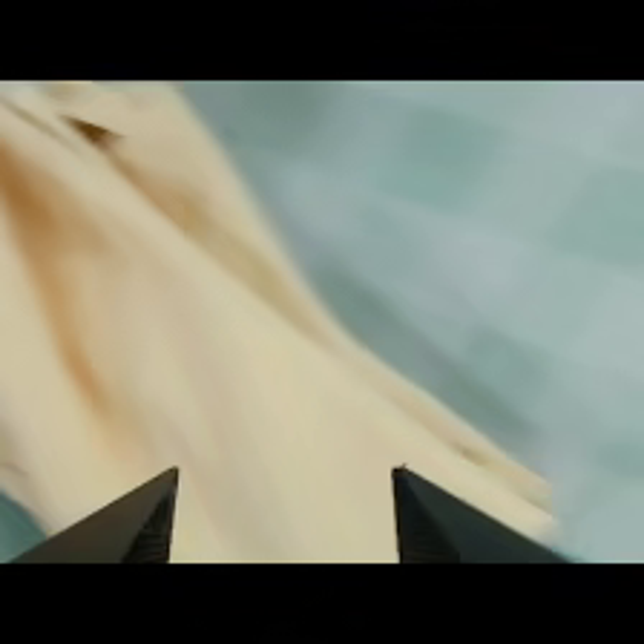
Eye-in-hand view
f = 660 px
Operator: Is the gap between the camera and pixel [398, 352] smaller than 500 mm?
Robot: Yes.
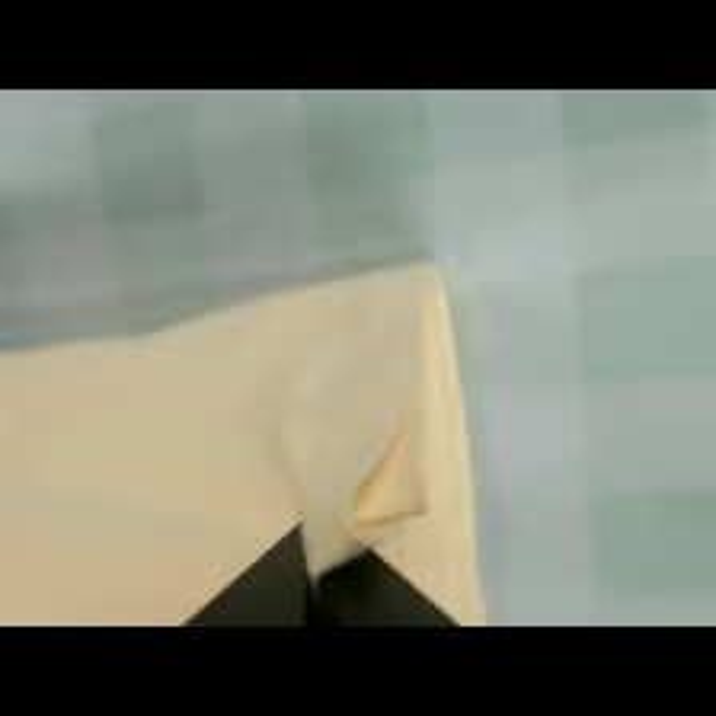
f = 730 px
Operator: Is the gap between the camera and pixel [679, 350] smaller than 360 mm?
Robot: Yes.
